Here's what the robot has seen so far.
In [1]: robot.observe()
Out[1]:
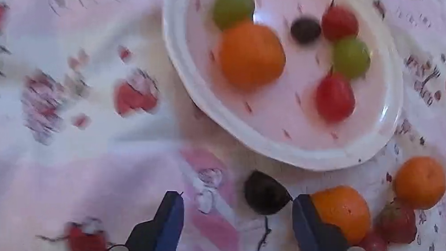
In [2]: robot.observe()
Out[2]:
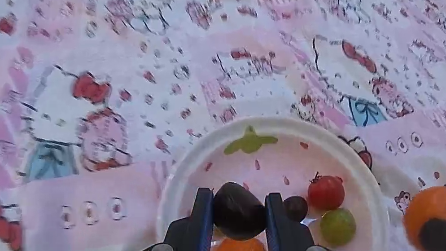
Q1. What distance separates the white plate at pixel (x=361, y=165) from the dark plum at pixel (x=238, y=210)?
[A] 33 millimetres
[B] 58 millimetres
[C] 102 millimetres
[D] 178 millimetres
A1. D

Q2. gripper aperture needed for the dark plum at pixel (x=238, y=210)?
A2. 26 millimetres

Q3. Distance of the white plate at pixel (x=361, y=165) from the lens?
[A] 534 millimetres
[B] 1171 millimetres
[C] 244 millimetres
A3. C

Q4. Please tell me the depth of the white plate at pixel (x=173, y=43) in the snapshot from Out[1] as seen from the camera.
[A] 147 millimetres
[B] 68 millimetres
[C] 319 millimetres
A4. A

